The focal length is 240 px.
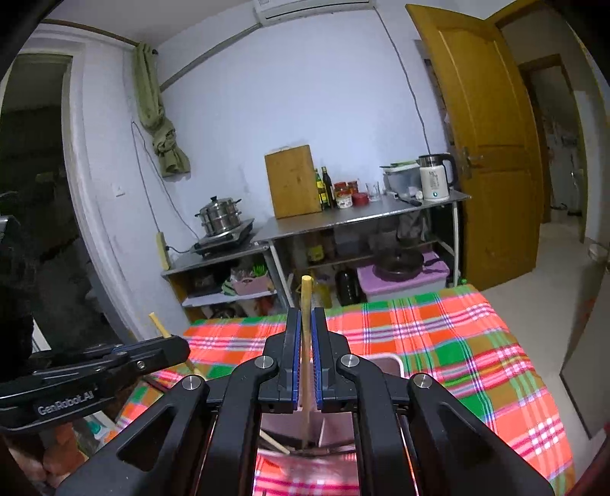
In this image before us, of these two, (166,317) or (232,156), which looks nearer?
(166,317)

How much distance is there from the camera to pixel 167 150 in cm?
134.4

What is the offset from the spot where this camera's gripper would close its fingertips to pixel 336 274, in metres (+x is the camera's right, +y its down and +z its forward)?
(0.228, 0.092, 1.499)

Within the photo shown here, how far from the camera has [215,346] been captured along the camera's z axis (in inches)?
19.43

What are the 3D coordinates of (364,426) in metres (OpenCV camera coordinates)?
(0.017, 0.047, 0.051)

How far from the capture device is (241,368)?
0.074 metres

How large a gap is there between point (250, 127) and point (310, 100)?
437mm

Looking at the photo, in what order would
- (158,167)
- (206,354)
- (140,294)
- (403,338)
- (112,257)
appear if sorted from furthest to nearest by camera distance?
(158,167), (140,294), (112,257), (206,354), (403,338)

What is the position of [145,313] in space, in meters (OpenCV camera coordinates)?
(-0.920, 0.331, 1.111)

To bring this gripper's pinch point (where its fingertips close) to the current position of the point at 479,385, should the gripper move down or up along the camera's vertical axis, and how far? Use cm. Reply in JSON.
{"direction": "down", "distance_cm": 14.4}

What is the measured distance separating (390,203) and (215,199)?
101.7cm

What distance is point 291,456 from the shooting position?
0.501 ft

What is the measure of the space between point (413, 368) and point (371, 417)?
31.6 centimetres

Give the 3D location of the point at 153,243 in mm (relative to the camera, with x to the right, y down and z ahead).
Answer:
(-919, -74, 1229)

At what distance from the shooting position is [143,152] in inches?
46.28

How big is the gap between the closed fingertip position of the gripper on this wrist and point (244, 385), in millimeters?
66

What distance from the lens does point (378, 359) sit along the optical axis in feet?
0.643

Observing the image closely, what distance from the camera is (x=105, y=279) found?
3.159ft

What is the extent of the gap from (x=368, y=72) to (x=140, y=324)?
6.972 feet

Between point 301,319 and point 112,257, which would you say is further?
point 112,257

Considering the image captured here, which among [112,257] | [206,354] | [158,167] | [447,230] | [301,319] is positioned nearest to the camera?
[301,319]

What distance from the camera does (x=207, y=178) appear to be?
1.532 m

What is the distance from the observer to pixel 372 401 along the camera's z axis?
0.194 ft

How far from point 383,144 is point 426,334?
4.416ft

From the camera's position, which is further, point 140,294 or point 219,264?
point 219,264

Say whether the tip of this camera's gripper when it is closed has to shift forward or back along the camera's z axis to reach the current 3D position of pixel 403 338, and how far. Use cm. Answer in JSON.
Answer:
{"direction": "forward", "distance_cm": 25.1}

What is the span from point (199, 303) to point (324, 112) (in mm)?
1461
